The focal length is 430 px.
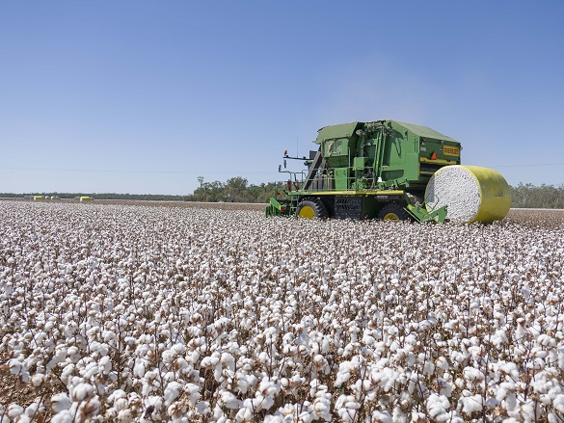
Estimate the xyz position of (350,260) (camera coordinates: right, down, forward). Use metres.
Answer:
(1.30, 0.93, 8.14)

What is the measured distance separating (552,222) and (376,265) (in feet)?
49.6

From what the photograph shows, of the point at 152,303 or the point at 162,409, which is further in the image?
the point at 152,303

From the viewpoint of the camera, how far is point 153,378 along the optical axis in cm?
289

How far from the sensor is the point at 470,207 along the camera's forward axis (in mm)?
13237

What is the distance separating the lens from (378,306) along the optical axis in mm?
4986

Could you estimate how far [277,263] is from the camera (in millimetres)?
7732

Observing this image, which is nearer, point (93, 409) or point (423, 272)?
point (93, 409)

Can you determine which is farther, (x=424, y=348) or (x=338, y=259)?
(x=338, y=259)

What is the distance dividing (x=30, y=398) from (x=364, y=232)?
31.9 ft

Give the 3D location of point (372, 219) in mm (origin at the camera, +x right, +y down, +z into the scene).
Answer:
(3367, 287, 15902)

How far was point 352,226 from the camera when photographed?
529 inches

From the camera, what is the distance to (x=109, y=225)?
16.0 m

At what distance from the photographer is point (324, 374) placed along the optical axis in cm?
343

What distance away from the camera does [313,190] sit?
18346mm

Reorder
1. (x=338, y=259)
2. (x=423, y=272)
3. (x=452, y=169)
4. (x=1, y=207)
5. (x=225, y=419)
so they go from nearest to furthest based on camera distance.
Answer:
(x=225, y=419), (x=423, y=272), (x=338, y=259), (x=452, y=169), (x=1, y=207)

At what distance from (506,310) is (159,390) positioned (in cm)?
382

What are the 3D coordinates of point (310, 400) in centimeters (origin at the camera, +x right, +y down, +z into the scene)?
(22, 140, 319)

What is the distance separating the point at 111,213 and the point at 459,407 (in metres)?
24.5

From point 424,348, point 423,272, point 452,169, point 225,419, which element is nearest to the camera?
point 225,419

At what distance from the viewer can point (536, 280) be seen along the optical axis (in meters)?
5.98

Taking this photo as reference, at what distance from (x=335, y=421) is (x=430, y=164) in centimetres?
1334

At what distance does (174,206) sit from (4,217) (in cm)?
2039
